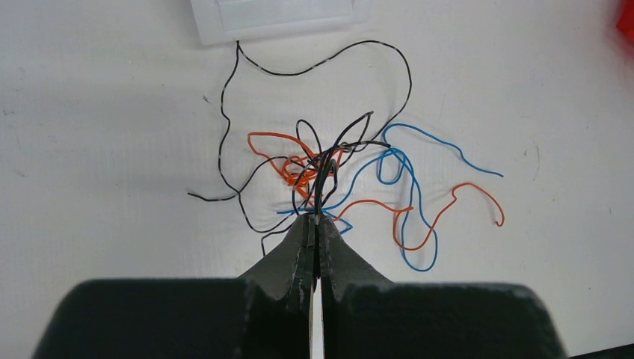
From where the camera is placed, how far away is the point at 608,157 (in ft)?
1.149

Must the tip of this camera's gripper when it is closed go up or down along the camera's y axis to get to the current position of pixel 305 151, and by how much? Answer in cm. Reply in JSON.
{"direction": "up", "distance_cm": 4.6}

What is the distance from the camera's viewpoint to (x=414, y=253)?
11.78 inches

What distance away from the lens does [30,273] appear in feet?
0.736

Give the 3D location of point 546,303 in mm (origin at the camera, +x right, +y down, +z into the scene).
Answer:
(248, 130, 348)

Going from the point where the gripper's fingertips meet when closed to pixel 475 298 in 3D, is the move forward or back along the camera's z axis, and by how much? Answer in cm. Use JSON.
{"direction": "back", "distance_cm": 11.9}

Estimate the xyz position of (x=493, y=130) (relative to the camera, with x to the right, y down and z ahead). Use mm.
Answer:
(167, -53, 309)

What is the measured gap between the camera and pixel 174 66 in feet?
0.760

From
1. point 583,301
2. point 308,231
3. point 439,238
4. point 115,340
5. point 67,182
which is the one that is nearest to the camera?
point 115,340

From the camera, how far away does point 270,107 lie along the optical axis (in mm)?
252

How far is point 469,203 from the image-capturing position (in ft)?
1.016

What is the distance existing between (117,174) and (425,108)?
25.6 centimetres

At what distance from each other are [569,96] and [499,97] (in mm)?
90

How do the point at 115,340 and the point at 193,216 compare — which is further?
the point at 193,216

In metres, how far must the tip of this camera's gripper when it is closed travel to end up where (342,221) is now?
0.130

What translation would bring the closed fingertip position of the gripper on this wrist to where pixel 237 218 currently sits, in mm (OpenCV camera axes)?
(-65, 8, 105)

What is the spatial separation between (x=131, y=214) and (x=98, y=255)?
0.038m

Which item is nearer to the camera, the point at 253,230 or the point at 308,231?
the point at 308,231

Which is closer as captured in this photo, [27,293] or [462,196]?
[27,293]

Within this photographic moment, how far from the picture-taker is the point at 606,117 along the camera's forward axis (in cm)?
34.4

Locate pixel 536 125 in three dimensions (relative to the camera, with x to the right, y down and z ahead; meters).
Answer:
(0.219, -0.061, 0.321)

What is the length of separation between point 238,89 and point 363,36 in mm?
115

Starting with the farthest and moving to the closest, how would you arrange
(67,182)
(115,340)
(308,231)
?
1. (67,182)
2. (308,231)
3. (115,340)

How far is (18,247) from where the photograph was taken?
221mm

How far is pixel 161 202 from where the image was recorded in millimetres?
240

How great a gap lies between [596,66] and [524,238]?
19.9 cm

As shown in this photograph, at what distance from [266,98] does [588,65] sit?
0.340 m
